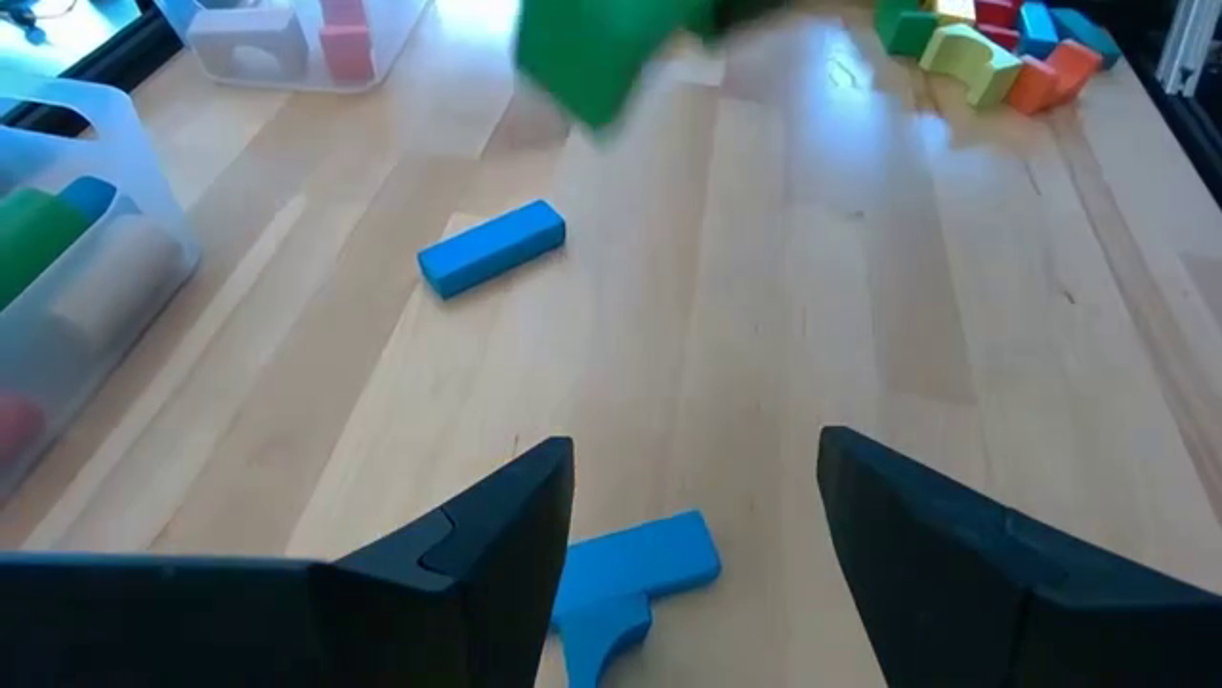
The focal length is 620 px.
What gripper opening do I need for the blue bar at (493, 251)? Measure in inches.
1.2 inches
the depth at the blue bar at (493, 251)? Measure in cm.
31.6 centimetres
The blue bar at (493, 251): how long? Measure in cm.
7.9 centimetres
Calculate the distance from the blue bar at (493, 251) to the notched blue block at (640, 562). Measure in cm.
17.2 centimetres
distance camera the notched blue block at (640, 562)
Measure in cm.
22.7 centimetres
